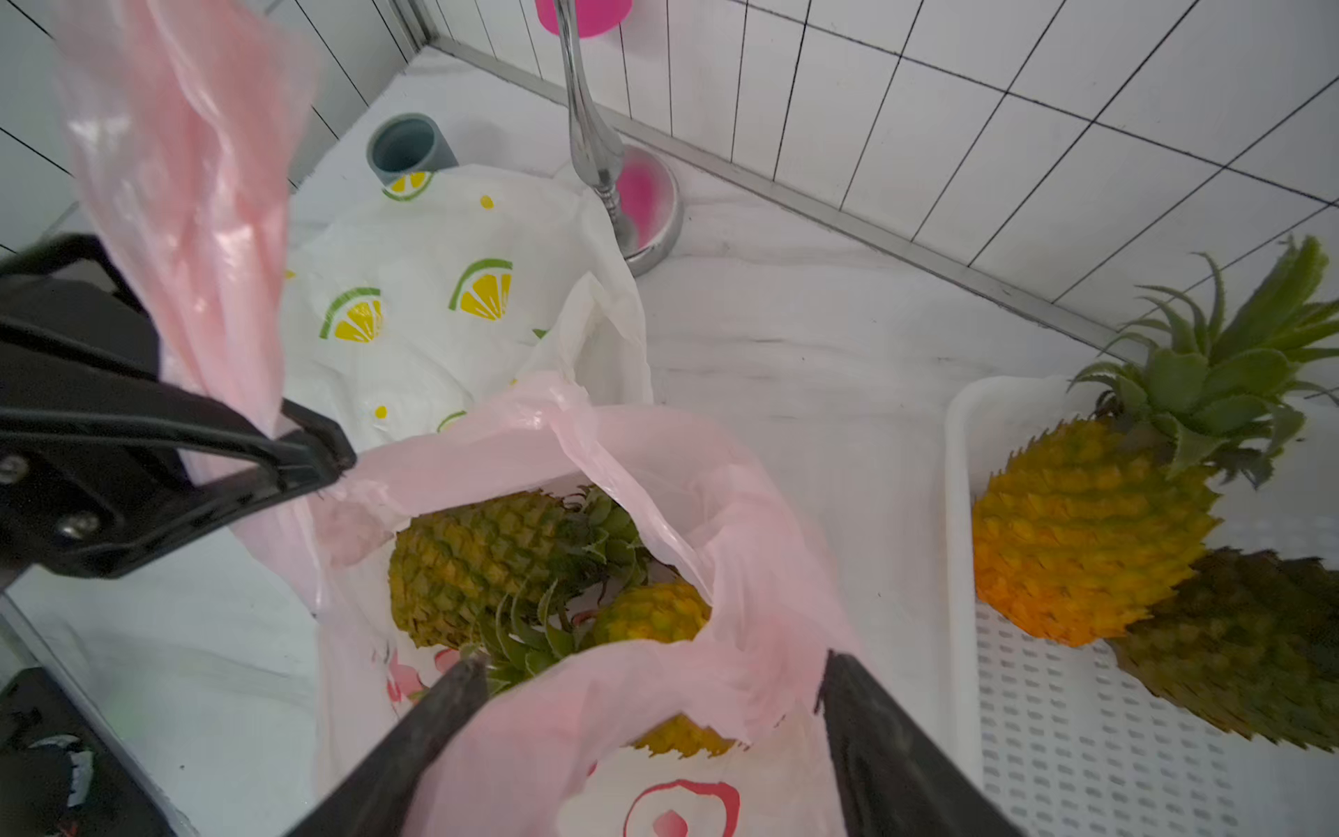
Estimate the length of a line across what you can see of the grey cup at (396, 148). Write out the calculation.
Actual size ≈ 8.2 cm
Endpoints: (366, 156), (443, 136)
Apparent size = sqrt((443 - 366)^2 + (156 - 136)^2) = 80 px
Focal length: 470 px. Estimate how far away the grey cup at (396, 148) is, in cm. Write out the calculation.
Depth = focal length * actual size / apparent size = 470 * 8.2 / 80 = 48.2 cm
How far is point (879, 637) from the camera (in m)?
0.361
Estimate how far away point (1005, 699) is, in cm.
34.1
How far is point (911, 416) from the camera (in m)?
0.420
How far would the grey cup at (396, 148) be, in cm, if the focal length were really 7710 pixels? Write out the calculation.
Depth = focal length * actual size / apparent size = 7710 * 8.2 / 80 = 790.3 cm
